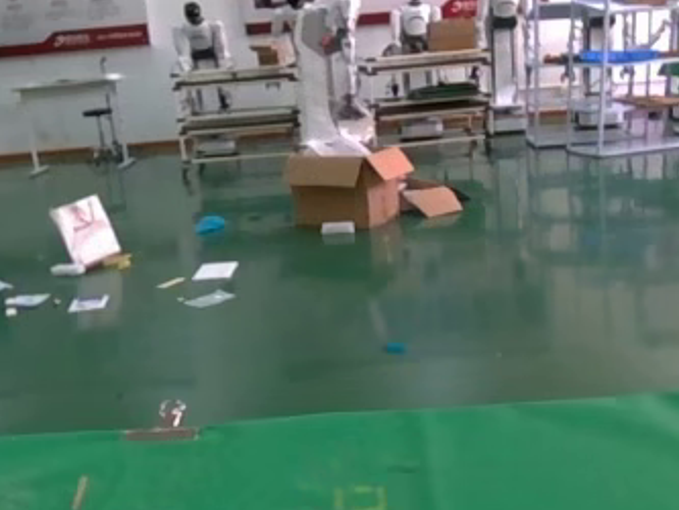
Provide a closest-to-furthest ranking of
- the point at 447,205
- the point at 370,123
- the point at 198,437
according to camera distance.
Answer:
1. the point at 198,437
2. the point at 447,205
3. the point at 370,123

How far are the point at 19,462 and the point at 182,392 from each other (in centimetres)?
195.2

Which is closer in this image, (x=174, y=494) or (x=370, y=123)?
(x=174, y=494)

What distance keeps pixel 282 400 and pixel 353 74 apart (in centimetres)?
345.5

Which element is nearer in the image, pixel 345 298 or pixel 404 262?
pixel 345 298

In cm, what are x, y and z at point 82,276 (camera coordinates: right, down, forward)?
(-126.4, 10.8, 396.4)

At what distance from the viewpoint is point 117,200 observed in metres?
5.534

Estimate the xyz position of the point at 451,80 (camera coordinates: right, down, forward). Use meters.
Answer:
(0.946, -1.466, 6.773)

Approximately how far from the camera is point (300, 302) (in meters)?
3.404

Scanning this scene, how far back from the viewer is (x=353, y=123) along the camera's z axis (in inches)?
218.30

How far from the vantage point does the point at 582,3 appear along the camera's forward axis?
6.111 m

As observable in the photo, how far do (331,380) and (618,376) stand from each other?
0.940m

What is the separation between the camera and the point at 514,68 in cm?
658.8

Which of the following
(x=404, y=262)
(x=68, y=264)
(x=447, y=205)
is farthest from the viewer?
(x=447, y=205)

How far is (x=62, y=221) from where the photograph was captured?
12.101ft

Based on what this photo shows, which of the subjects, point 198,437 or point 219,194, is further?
point 219,194

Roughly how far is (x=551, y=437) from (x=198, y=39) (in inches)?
249.65

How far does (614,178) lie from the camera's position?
534.6 centimetres

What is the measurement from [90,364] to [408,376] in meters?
1.164

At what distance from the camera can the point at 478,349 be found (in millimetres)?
2815

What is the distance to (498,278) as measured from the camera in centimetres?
354.0

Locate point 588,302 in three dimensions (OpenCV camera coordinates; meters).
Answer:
(1.004, 0.195, 3.199)

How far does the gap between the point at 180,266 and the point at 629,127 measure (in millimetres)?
4158
